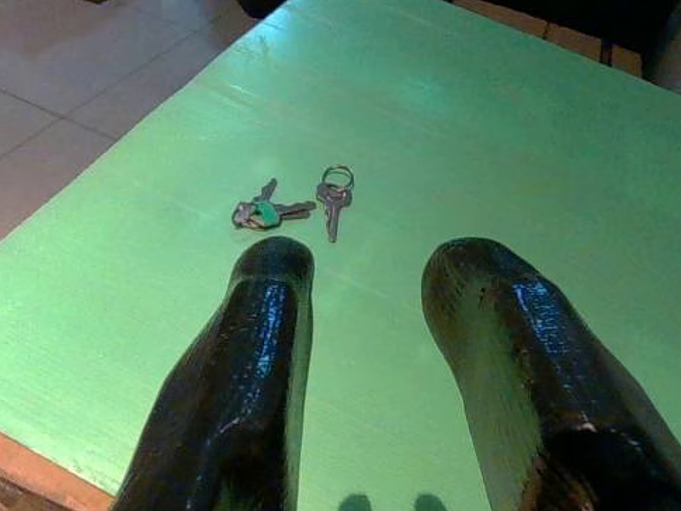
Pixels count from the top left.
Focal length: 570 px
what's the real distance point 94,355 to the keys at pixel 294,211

About 145mm apart.

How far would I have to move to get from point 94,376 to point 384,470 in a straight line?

Roughly 144mm in a straight line.

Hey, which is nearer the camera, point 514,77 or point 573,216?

Point 573,216 is nearer the lens.

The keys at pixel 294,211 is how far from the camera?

Depth: 362mm.

